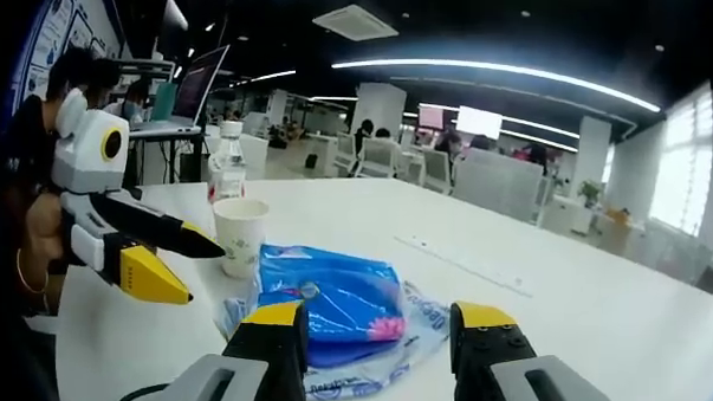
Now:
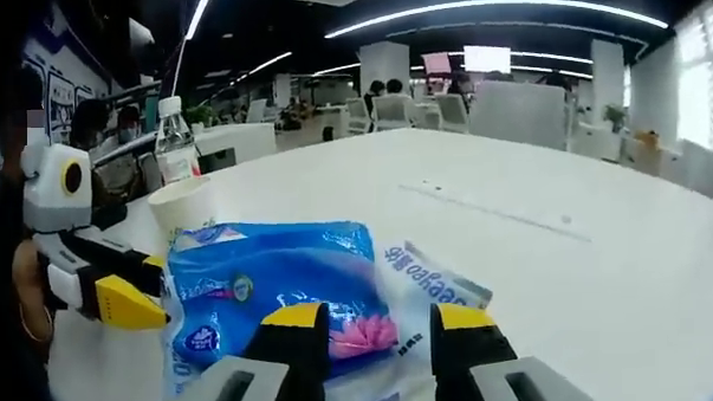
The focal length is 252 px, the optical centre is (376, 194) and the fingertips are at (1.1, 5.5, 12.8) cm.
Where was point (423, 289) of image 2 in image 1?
[420, 309]
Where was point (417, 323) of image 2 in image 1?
[416, 329]
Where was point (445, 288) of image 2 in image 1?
[433, 310]
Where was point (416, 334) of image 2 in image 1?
[415, 335]
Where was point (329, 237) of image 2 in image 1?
[373, 269]
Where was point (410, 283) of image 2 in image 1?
[411, 305]
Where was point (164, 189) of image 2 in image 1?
[224, 203]
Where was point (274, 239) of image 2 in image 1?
[334, 263]
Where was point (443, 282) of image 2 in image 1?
[433, 307]
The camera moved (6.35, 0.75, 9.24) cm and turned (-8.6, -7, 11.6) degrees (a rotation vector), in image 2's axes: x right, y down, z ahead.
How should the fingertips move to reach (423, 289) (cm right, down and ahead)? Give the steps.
In image 1: (420, 309)
Lens distortion: too large to triangulate
Depth by eye ≈ 15.9 cm
Right of the camera ≈ 3.2 cm
Down from the camera ≈ 6.4 cm
From the fingertips = (right, down, depth) - fingertips = (3.2, 6.4, 15.9) - (1.1, 5.5, 12.8) = (2.1, 0.9, 3.1) cm
Between the fingers? no
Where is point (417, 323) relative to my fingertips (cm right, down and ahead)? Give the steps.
In image 1: (416, 329)
Lens distortion: too large to triangulate
Depth by eye ≈ 14.0 cm
Right of the camera ≈ 2.6 cm
Down from the camera ≈ 8.0 cm
From the fingertips = (right, down, depth) - fingertips = (2.6, 8.0, 14.0) - (1.1, 5.5, 12.8) = (1.5, 2.5, 1.2) cm
Between the fingers? no
